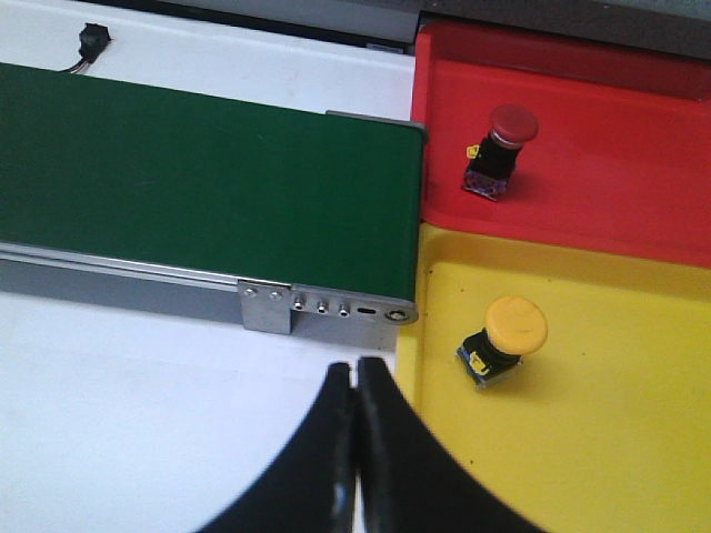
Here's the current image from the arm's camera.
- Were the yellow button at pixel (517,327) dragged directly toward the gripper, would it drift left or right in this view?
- Left
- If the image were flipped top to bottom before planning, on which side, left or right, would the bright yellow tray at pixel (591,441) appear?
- Right
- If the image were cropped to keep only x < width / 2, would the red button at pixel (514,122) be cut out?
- Yes
